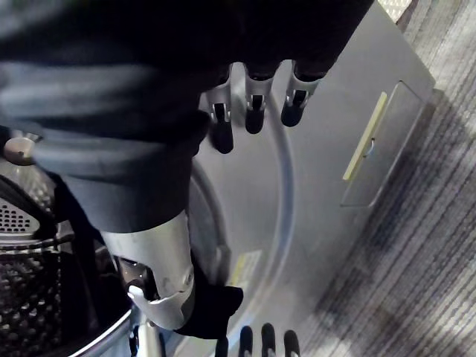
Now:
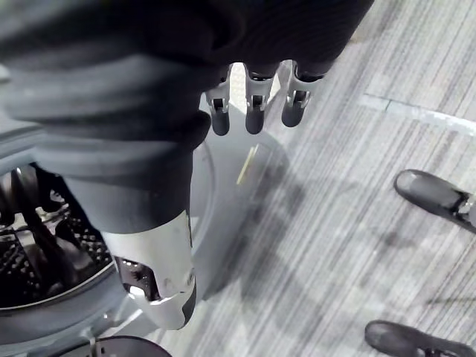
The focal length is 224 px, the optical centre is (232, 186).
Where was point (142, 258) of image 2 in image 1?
on the gripper
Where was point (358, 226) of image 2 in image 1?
out of view
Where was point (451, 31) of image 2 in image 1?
out of view
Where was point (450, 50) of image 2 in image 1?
out of view
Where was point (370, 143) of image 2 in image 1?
out of view
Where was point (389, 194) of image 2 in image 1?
out of view
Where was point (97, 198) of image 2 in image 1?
on the gripper
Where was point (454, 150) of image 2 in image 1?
out of view
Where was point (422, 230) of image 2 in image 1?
out of view
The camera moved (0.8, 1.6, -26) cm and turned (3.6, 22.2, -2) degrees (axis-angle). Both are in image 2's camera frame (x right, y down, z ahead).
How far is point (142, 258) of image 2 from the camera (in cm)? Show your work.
Match in image 1: it moves with the camera, so can't triangulate
Estimated depth ≈ 7.2 cm
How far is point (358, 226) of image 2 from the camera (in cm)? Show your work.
Match in image 1: out of view, so can't triangulate
Estimated depth ≈ 52.4 cm
